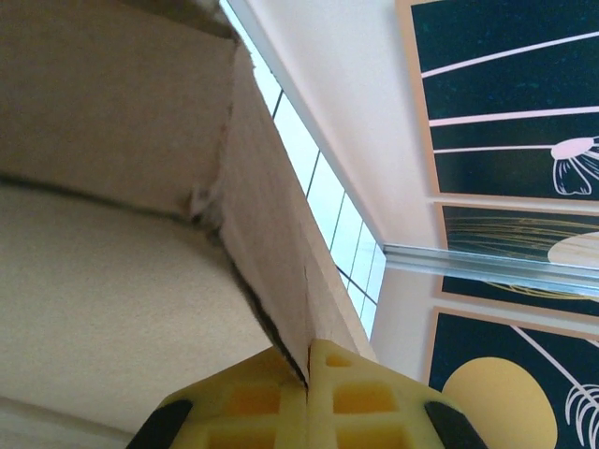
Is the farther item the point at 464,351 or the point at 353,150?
the point at 464,351

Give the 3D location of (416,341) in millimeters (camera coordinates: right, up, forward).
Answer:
(237, -229, 734)

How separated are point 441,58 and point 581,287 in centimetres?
57.4

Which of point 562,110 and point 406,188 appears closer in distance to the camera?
point 562,110

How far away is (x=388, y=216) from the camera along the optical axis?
2.144 feet

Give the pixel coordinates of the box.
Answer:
(112, 281)

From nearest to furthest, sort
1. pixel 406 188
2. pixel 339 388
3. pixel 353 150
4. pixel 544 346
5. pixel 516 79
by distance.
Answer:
pixel 339 388
pixel 516 79
pixel 353 150
pixel 406 188
pixel 544 346

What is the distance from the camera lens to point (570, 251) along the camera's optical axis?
1.963 ft

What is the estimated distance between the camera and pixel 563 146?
1.226 ft

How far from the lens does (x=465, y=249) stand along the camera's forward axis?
0.711 meters

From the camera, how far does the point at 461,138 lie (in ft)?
1.323

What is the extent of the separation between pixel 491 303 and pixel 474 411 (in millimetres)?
199

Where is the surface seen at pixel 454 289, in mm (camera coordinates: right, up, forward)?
(317, -127, 747)

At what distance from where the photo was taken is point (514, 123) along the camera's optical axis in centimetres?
36.1

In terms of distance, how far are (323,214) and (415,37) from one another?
21.3cm

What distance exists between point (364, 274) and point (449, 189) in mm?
199

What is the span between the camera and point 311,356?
8.1 centimetres

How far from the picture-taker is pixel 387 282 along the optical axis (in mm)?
803
